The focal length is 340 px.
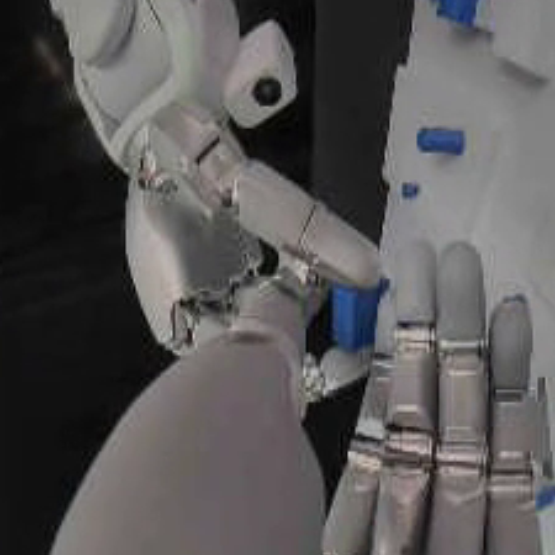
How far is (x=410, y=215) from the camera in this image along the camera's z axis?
0.341m

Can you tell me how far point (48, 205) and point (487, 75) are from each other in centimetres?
168.5

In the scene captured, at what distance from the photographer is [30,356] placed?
93.9 cm

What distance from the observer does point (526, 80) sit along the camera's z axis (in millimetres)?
174

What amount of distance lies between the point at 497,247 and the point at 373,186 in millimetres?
252

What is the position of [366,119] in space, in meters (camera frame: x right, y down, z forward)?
(0.119, -0.181, 0.450)

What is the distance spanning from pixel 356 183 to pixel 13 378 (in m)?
1.114

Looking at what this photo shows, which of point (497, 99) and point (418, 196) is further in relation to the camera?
point (418, 196)

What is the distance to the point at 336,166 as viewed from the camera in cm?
60.8

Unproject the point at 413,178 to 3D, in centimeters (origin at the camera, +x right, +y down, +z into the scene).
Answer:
(13.3, -8.4, 31.9)

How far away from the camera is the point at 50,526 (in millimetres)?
590

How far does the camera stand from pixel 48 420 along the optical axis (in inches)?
30.65

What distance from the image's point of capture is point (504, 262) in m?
0.214

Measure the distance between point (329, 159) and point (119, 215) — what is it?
3.318 ft

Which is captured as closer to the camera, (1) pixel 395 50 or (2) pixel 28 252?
(1) pixel 395 50

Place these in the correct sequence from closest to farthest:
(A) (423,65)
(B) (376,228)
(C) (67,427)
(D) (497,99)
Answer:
(D) (497,99) → (A) (423,65) → (B) (376,228) → (C) (67,427)

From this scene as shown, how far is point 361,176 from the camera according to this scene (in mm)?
498

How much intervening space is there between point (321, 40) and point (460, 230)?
0.450 meters

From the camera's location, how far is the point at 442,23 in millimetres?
250

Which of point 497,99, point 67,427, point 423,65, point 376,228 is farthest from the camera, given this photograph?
point 67,427

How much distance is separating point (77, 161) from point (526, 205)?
1.502 meters

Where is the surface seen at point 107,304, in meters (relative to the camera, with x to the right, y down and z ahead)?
(-0.561, 0.050, 1.036)

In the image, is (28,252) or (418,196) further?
(28,252)
